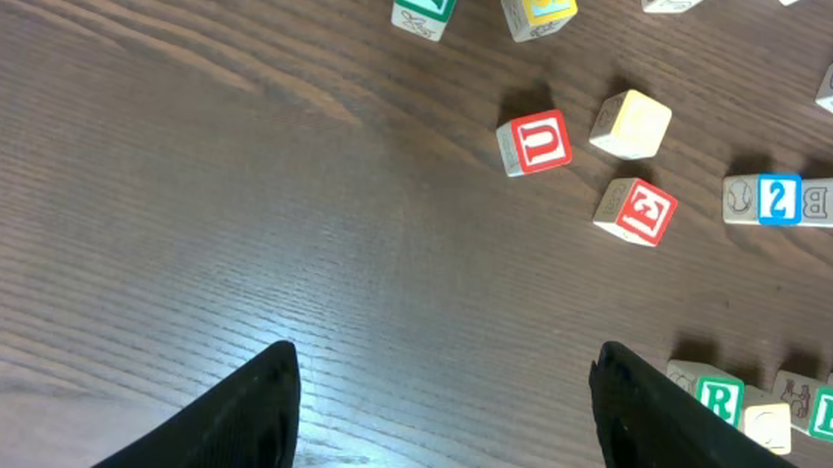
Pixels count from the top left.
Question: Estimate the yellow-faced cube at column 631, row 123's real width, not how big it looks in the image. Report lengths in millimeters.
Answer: 39 millimeters.

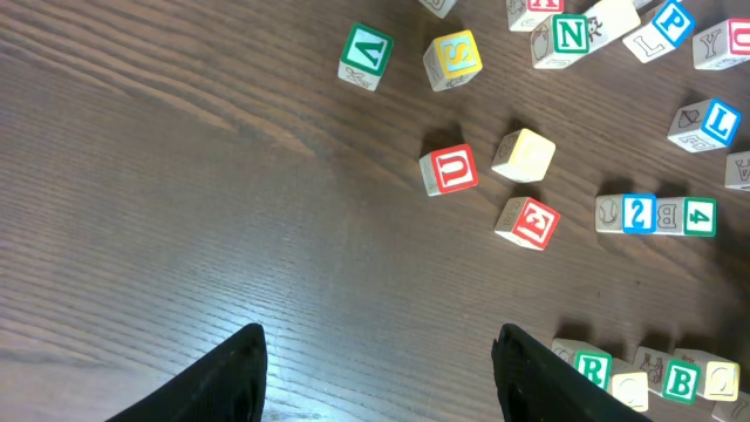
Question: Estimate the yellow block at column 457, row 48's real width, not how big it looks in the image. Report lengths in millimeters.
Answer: 29 millimeters.

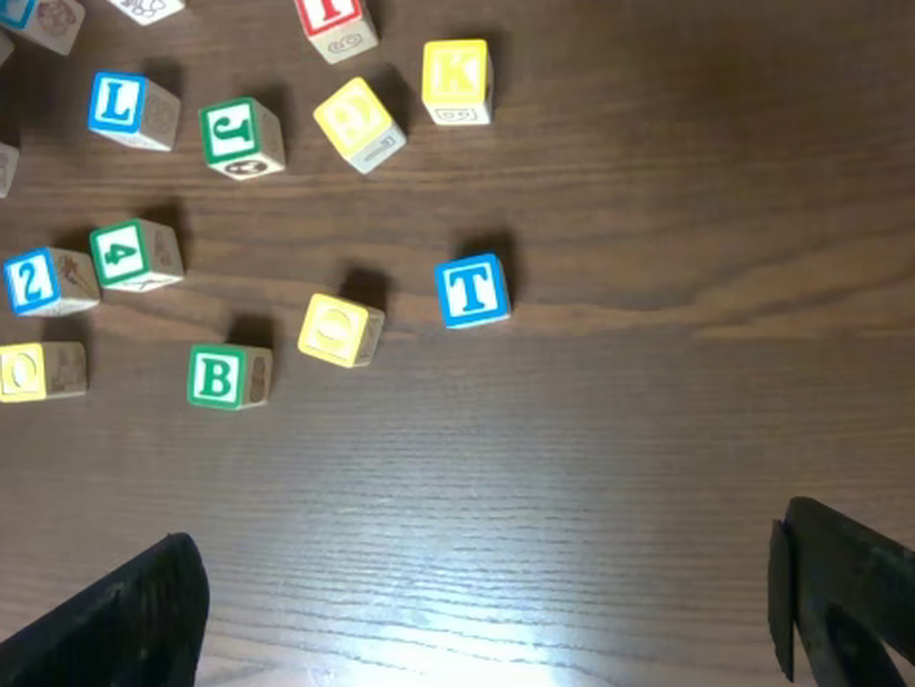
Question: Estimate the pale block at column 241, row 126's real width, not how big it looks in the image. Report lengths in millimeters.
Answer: 40 millimeters.

